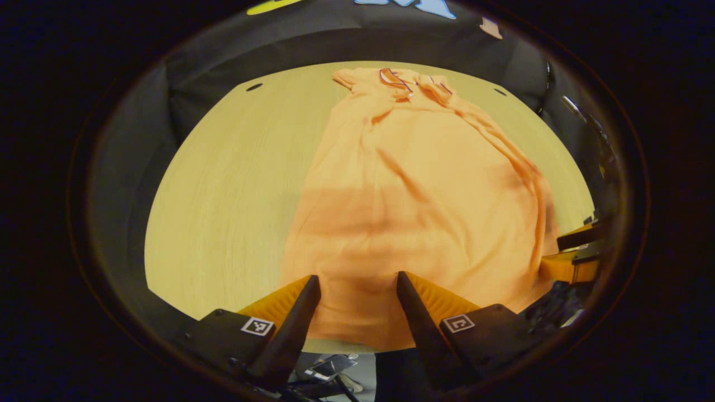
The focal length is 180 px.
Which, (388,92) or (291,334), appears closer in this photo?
(291,334)

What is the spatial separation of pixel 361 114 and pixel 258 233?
22.6 centimetres

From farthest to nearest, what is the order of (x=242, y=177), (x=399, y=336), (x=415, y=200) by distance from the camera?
1. (x=242, y=177)
2. (x=415, y=200)
3. (x=399, y=336)

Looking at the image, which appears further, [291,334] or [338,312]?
[338,312]

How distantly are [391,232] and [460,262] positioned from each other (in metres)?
0.080

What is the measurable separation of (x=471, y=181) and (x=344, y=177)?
15.6cm

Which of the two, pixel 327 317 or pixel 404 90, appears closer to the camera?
pixel 327 317

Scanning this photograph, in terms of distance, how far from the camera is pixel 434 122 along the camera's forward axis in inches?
9.35

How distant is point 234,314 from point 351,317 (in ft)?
0.339

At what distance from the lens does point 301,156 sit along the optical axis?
21.6 centimetres

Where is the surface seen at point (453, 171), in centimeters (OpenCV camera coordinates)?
(12.0, -4.8, 19.4)

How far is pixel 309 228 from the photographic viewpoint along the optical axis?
0.169 metres

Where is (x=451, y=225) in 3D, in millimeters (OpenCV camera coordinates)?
(97, 23, 165)

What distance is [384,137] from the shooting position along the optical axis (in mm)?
218

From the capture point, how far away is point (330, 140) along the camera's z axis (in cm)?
21.9

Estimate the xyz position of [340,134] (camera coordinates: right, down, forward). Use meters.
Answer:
(-0.022, -0.107, 0.222)

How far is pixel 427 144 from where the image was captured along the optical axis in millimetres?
213

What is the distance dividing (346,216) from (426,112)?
24.4cm

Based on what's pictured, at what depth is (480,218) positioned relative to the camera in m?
0.167

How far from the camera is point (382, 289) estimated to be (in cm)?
14.3

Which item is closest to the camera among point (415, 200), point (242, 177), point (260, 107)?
point (415, 200)

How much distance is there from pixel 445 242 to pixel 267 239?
181 millimetres

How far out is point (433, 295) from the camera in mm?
102
